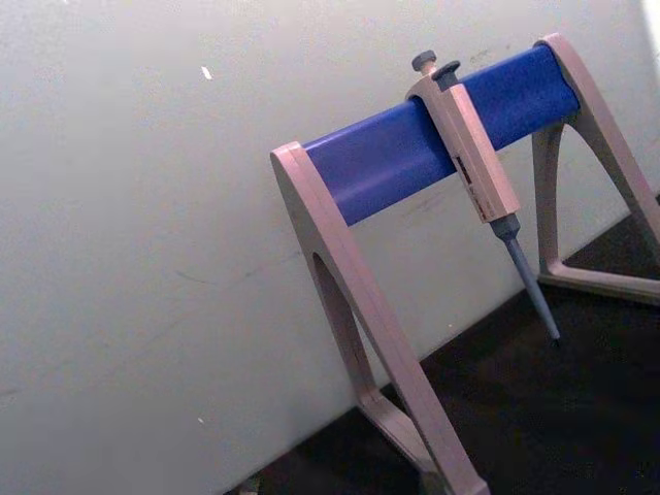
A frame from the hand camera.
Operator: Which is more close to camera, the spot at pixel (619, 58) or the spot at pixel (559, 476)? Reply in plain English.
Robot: That's the spot at pixel (559, 476).
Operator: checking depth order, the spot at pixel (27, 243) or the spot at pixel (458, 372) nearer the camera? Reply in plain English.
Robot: The nearer one is the spot at pixel (27, 243).
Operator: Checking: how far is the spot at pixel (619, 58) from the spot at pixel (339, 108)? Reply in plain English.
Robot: They're about 20.0 inches apart.
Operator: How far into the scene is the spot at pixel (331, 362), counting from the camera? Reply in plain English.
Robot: That's 19.4 inches.
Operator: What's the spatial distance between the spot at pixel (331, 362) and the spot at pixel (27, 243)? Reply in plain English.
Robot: It's about 13.2 inches.
